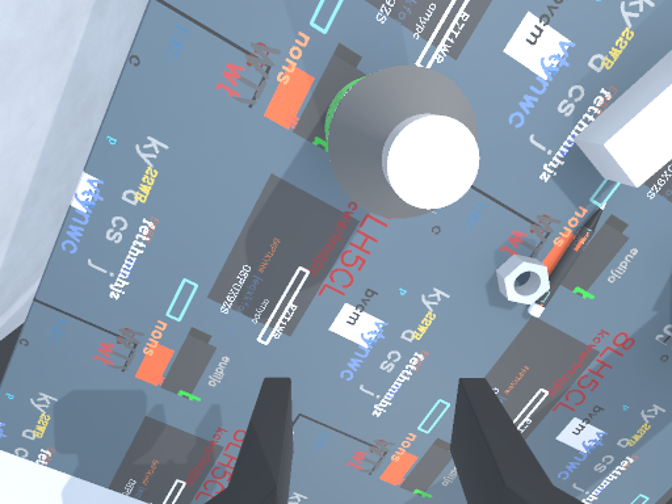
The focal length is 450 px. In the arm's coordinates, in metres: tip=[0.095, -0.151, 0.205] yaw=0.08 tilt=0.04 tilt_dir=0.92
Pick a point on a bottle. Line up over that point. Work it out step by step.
Bottle: pixel (412, 150)
Spot straight below the gripper: (335, 193)
Gap right in the picture ~ 0.017 m
Gap up in the picture ~ 0.051 m
Picture right, in the arm's axes = (cos(yaw), sin(yaw)) = (cos(0.08), sin(0.08)) = (0.997, 0.080)
Picture up, in the arm's axes = (-sin(yaw), cos(yaw)) = (-0.080, 0.997)
Move = gap right * picture right + gap up * picture up = 0.017 * (0.997, 0.080) + 0.051 * (-0.080, 0.997) = (0.013, 0.052) m
Target = tip + move = (0.095, -0.151) + (0.013, 0.052) = (0.108, -0.099) m
Distance to move = sqrt(0.013**2 + 0.052**2) = 0.054 m
Already lined up (within 0.02 m)? 0.054 >= 0.02, so no
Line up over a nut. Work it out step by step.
Nut: pixel (526, 289)
Spot straight below the gripper: (335, 193)
Gap right in the picture ~ 0.149 m
Gap up in the picture ~ -0.073 m
Picture right, in the arm's axes = (cos(yaw), sin(yaw)) = (cos(0.08), sin(0.08)) = (0.997, 0.080)
Picture up, in the arm's axes = (-sin(yaw), cos(yaw)) = (-0.080, 0.997)
Move = gap right * picture right + gap up * picture up = 0.149 * (0.997, 0.080) + (-0.073) * (-0.080, 0.997) = (0.154, -0.061) m
Target = tip + move = (0.095, -0.151) + (0.154, -0.061) = (0.249, -0.212) m
Distance to move = sqrt(0.154**2 + (-0.061)**2) = 0.166 m
Already lined up (within 0.02 m)? 0.166 >= 0.02, so no
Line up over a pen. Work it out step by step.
Pen: pixel (567, 261)
Spot straight below the gripper: (335, 193)
Gap right in the picture ~ 0.176 m
Gap up in the picture ~ -0.049 m
Picture right, in the arm's axes = (cos(yaw), sin(yaw)) = (cos(0.08), sin(0.08)) = (0.997, 0.080)
Picture up, in the arm's axes = (-sin(yaw), cos(yaw)) = (-0.080, 0.997)
Move = gap right * picture right + gap up * picture up = 0.176 * (0.997, 0.080) + (-0.049) * (-0.080, 0.997) = (0.179, -0.035) m
Target = tip + move = (0.095, -0.151) + (0.179, -0.035) = (0.274, -0.186) m
Distance to move = sqrt(0.179**2 + (-0.035)**2) = 0.182 m
Already lined up (within 0.02 m)? 0.182 >= 0.02, so no
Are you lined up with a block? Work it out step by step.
Block: pixel (634, 130)
Spot straight below the gripper: (335, 193)
Gap right in the picture ~ 0.185 m
Gap up in the picture ~ 0.048 m
Picture right, in the arm's axes = (cos(yaw), sin(yaw)) = (cos(0.08), sin(0.08)) = (0.997, 0.080)
Picture up, in the arm's axes = (-sin(yaw), cos(yaw)) = (-0.080, 0.997)
Move = gap right * picture right + gap up * picture up = 0.185 * (0.997, 0.080) + 0.048 * (-0.080, 0.997) = (0.181, 0.063) m
Target = tip + move = (0.095, -0.151) + (0.181, 0.063) = (0.276, -0.088) m
Distance to move = sqrt(0.181**2 + 0.063**2) = 0.192 m
Lined up (within 0.02 m)? 0.192 >= 0.02, so no
